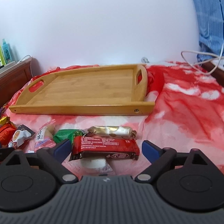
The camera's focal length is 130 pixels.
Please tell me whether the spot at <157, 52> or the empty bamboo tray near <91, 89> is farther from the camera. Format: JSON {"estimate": "spot at <157, 52>"}
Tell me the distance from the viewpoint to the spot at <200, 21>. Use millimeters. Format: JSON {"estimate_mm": 363}
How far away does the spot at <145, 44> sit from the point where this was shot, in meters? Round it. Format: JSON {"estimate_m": 0.55}
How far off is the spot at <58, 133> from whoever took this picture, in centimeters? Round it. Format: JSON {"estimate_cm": 19}
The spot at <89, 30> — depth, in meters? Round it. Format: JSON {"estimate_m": 0.53}
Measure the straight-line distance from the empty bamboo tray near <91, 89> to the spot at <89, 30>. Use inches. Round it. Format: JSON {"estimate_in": 16}
